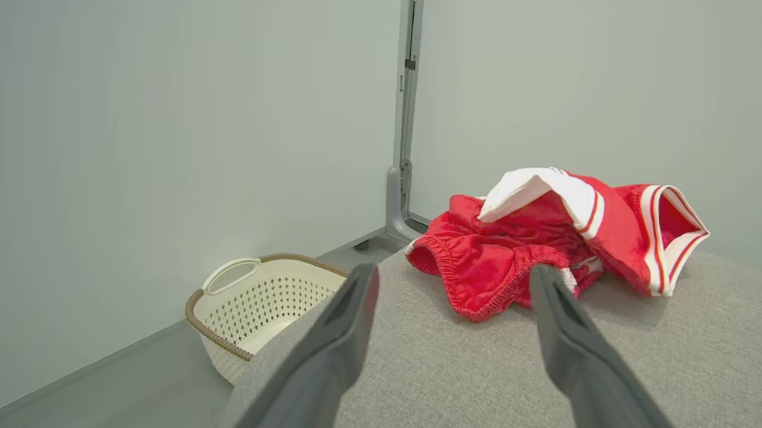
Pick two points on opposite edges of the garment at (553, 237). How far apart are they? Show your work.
True span ≈ 30.4 cm
Opposite edges: (407, 257), (699, 218)
Span in pixels = √((699 - 407)² + (257 - 218)²) = 295 px
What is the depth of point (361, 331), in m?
0.09
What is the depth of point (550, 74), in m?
0.78
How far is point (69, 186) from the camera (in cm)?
44.3
